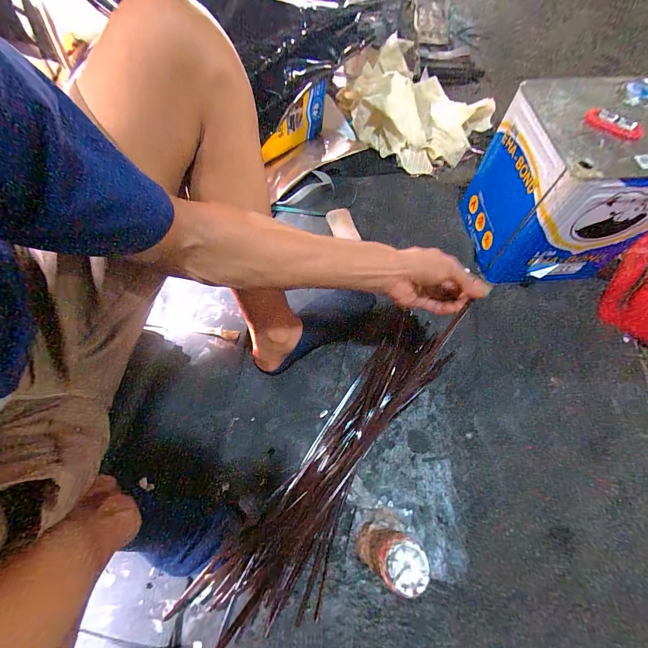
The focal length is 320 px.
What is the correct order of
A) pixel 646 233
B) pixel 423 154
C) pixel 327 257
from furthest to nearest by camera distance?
pixel 423 154, pixel 646 233, pixel 327 257

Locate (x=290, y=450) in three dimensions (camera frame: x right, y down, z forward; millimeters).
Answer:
(-58, 218, 544)

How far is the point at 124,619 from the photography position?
1.414ft

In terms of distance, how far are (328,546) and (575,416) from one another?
0.47 metres

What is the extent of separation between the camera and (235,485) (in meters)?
0.52

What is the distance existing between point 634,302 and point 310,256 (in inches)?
24.72

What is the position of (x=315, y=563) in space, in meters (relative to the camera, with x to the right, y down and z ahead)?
(-0.012, 0.353, 0.466)

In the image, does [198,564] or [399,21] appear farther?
[399,21]

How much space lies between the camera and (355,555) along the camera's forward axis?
1.523ft

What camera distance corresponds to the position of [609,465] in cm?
51.2

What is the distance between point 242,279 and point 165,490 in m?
0.39

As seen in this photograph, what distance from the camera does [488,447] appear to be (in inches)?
20.56

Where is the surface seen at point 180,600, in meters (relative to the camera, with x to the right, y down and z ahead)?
(-0.199, 0.385, 0.440)

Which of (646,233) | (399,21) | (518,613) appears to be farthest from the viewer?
(399,21)

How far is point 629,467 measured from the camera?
1.687 feet

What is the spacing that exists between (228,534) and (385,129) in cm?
90.8

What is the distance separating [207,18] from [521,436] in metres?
0.68

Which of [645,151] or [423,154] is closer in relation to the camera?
[645,151]

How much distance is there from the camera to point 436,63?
3.092 feet

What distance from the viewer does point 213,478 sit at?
0.52 m

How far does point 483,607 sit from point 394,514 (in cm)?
15.5

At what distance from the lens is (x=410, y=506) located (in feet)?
1.60

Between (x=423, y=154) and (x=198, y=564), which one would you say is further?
(x=423, y=154)
